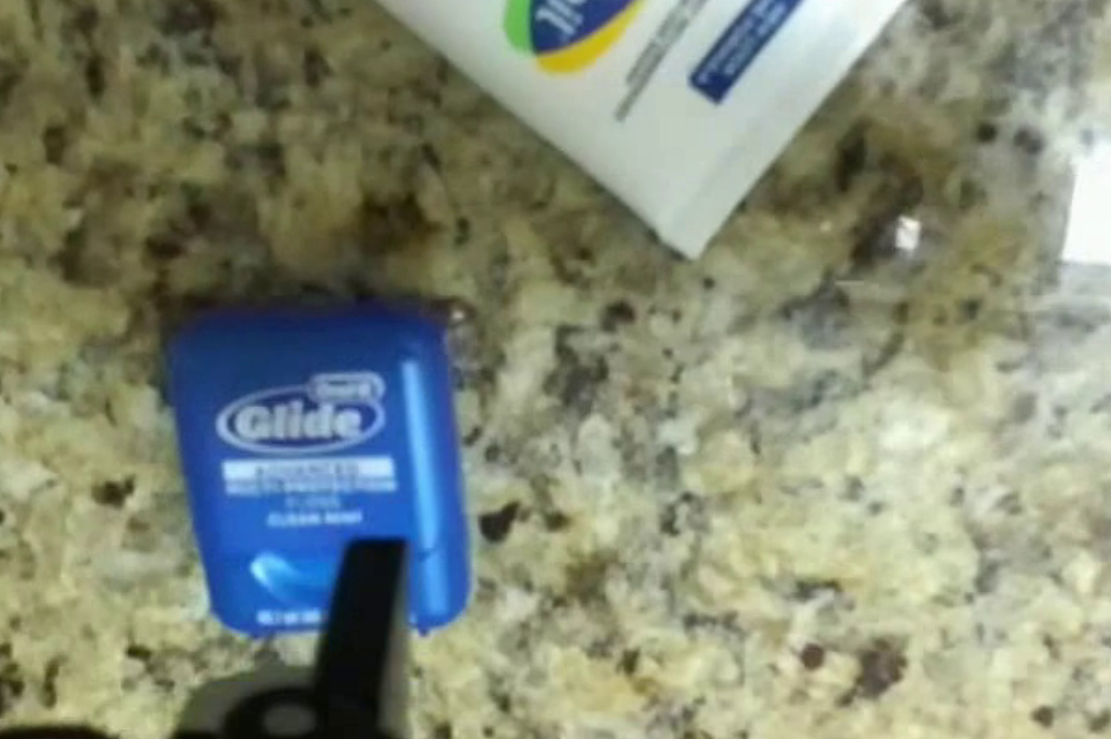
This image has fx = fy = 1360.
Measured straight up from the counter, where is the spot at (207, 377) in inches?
~0.6in
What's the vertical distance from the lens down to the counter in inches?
~7.5in
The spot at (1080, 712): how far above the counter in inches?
~0.0in
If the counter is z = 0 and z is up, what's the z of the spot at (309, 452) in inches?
~0.7in
